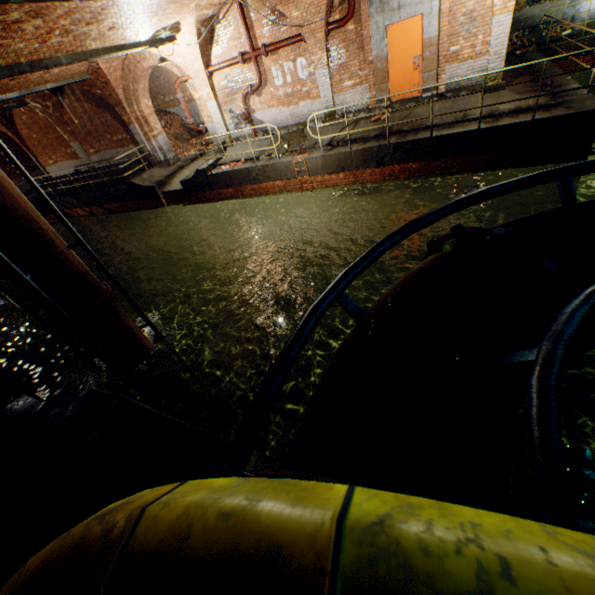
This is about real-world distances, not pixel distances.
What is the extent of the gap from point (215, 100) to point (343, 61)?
5.53 metres

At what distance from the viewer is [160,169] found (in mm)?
15547

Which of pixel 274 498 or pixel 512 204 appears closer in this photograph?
pixel 274 498

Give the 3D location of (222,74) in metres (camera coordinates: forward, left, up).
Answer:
(11.95, 3.01, 8.95)

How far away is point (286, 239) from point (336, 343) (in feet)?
18.2

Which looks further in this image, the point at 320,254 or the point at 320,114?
the point at 320,254

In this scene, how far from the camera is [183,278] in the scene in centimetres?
1661

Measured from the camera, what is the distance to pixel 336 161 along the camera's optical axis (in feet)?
34.3

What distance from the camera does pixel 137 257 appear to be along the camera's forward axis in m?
18.8

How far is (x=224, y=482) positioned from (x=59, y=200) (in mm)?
22553

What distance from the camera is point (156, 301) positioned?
16.1m

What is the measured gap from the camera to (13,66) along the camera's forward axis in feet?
21.8

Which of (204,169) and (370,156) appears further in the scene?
(204,169)

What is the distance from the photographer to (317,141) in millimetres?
11484

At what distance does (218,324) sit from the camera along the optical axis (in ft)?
43.6

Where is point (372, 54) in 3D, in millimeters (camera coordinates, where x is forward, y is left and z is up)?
(9883, -2486, 8076)

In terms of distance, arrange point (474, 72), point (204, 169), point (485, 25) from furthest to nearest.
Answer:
1. point (204, 169)
2. point (474, 72)
3. point (485, 25)

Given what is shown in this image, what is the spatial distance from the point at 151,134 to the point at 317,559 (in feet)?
60.7

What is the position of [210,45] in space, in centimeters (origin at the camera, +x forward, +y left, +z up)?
(1138, 333, 966)

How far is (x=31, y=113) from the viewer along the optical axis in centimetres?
1573

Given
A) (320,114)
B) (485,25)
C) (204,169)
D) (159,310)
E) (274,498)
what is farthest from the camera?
(159,310)

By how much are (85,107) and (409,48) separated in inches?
616

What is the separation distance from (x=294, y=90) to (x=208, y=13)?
3582 millimetres
